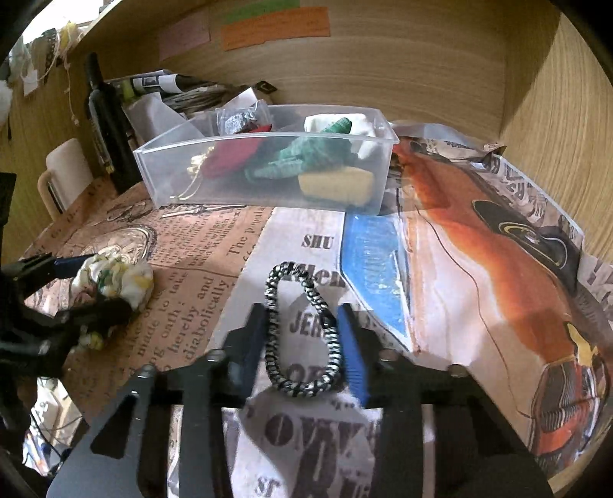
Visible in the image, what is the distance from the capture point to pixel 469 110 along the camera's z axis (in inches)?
10.76

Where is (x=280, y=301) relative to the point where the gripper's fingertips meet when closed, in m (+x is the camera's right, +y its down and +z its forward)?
(-0.013, -0.009, 0.008)

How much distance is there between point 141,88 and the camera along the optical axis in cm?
27.6

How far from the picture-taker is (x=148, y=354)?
108 mm

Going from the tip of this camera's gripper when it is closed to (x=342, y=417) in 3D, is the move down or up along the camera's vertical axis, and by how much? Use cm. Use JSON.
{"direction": "down", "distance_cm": 3.4}

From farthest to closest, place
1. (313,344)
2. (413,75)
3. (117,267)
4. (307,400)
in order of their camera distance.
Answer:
(413,75) > (117,267) > (313,344) > (307,400)

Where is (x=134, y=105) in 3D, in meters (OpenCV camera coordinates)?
(-0.281, -0.251, 0.267)

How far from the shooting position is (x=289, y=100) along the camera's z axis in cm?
37.3

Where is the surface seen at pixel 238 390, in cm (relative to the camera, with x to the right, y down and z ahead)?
(-2.0, 4.3, 6.4)

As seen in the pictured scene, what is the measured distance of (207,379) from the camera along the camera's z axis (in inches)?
2.49

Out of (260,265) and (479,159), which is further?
(479,159)

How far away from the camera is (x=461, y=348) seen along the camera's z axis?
9.7 cm

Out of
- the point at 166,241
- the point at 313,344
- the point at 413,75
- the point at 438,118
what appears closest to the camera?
the point at 313,344

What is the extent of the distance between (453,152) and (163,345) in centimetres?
48.4

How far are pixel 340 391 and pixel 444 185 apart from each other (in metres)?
0.258

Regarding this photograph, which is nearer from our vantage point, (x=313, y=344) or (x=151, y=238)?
(x=313, y=344)

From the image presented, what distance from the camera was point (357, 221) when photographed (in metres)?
0.192

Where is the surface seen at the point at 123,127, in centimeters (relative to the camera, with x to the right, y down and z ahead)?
(-29.6, -21.2, 27.1)

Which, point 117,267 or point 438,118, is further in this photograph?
point 438,118

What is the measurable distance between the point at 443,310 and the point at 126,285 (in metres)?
0.201

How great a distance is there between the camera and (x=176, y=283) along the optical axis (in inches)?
5.91

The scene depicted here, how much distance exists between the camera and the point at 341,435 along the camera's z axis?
7.7cm

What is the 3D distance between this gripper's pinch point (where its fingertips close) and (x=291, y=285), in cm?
2.4

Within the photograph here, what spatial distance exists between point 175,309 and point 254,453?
0.324 ft

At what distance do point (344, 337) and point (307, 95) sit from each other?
41.5 centimetres

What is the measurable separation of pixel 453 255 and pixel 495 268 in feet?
0.119

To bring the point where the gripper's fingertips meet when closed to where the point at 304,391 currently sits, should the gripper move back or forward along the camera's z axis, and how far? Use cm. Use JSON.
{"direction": "back", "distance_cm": 3.9}
